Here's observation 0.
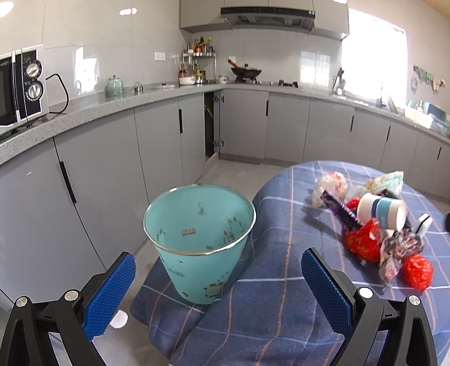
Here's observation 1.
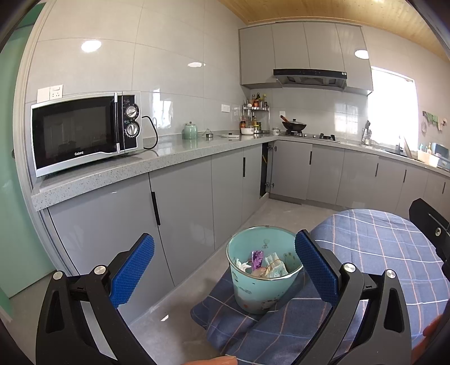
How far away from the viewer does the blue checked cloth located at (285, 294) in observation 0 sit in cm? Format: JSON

{"value_cm": 24.6}

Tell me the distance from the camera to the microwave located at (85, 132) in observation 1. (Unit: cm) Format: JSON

{"value_cm": 45.8}

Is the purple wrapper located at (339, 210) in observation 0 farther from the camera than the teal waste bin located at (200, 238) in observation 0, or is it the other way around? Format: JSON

{"value": "teal waste bin"}

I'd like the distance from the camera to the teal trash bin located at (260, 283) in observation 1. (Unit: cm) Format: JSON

{"value_cm": 34.3}

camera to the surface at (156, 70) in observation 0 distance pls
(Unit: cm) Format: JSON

{"value_cm": 162.9}

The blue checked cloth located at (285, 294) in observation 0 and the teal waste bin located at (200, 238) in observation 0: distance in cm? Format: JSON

{"value_cm": 33.4}

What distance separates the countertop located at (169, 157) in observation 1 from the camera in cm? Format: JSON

{"value_cm": 64.4}

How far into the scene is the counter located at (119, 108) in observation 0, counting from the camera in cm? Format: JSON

{"value_cm": 64.5}

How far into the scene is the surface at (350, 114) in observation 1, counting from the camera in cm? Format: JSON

{"value_cm": 172.8}

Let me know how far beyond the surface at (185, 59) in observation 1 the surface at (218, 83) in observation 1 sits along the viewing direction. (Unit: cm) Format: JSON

{"value_cm": 45.9}

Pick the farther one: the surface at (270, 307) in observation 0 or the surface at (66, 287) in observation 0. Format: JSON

{"value": "surface at (66, 287) in observation 0"}

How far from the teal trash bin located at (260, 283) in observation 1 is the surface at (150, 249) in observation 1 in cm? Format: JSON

{"value_cm": 33.0}

